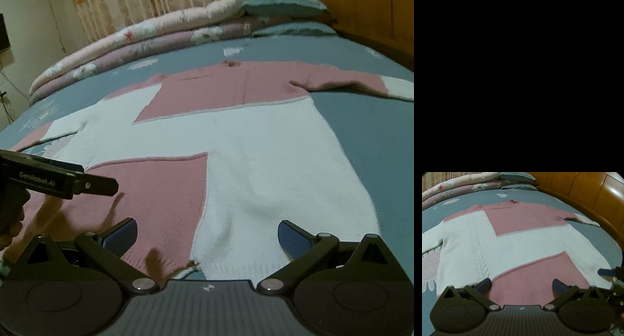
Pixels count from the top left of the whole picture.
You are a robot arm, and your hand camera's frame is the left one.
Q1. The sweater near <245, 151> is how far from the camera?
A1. roughly 22.2 cm

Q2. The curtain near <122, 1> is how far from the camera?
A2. roughly 182.4 cm

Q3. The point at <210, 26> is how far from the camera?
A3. roughly 90.2 cm

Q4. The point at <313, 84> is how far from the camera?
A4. roughly 30.9 cm

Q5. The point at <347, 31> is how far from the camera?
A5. roughly 64.4 cm

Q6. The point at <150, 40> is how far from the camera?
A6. roughly 96.0 cm

